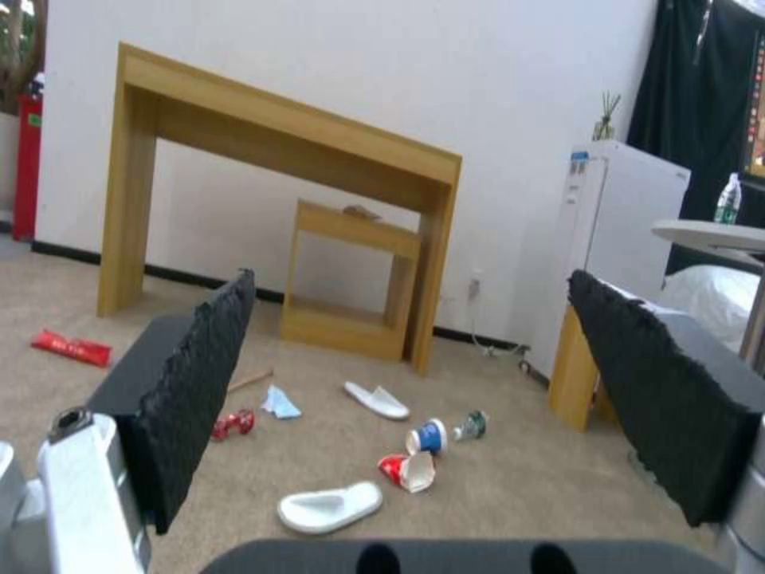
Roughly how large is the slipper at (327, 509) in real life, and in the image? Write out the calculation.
Actual size ≈ 24.4 cm
Endpoints: (281, 518), (382, 500)
Size in pixels = √((382 - 281)² + (518 - 500)²) = 103 px
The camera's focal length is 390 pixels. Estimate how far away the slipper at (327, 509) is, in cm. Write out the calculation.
Distance from the camera = focal length · actual size / size in pixels = 390 · 24.4 / 103 = 92.4 cm
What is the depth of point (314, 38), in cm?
206.4
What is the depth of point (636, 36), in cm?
247.0
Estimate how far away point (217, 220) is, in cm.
208.6
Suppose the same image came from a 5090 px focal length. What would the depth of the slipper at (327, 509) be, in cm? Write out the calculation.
Distance from the camera = focal length · actual size / size in pixels = 5090 · 24.4 / 103 = 1205.8 cm
